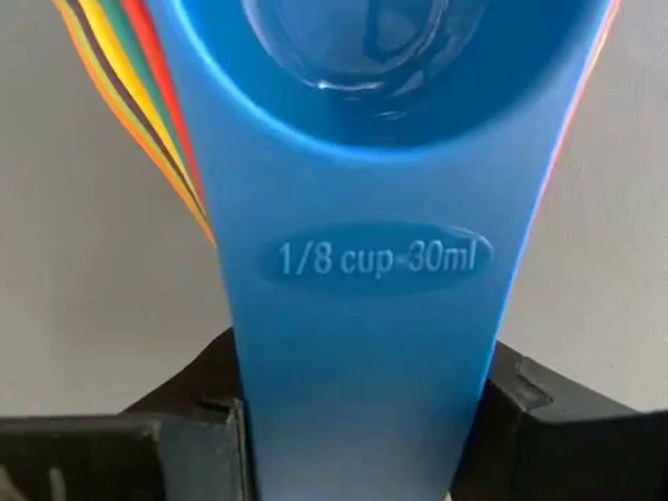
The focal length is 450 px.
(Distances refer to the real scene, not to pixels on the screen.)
The distance from the spot at pixel (148, 288) to the spot at pixel (28, 174) is 4.3 cm.
The range from the camera to the spot at pixel (25, 317) is 12.0 cm.
The camera's distance to the spot at pixel (642, 267) comes out to 13.5 cm.
The camera's distance to the spot at pixel (28, 174) comes out to 11.6 cm.
The spot at pixel (551, 180) appears at a camera distance of 12.9 cm.
Going straight from the spot at pixel (370, 245) to the spot at pixel (25, 317) covers 11.0 cm.
Between the spot at pixel (370, 245) and the spot at pixel (148, 288), the one that comes first in depth is the spot at pixel (370, 245).
The camera's distance to the spot at pixel (510, 457) comes out to 6.2 cm.
